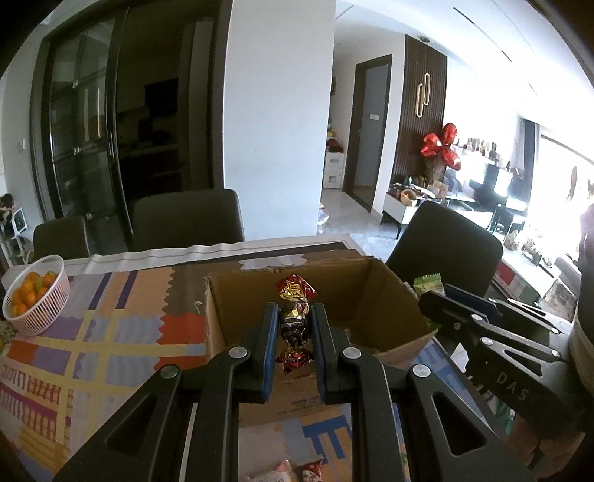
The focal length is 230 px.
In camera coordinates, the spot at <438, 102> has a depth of 179.3 centimeters.
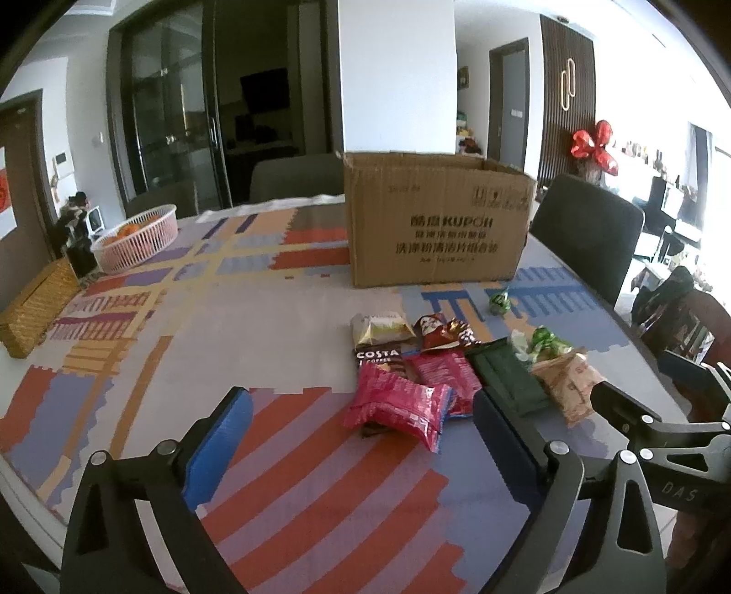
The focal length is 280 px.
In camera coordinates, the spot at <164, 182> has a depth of 138.9 centimeters.
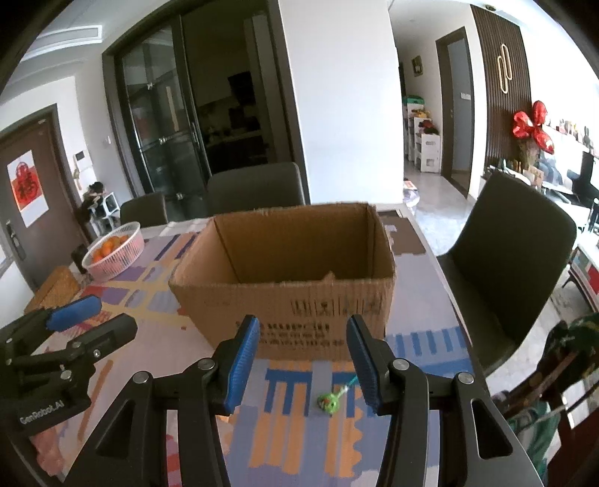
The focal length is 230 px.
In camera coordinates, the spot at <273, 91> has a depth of 117.3 centimeters.
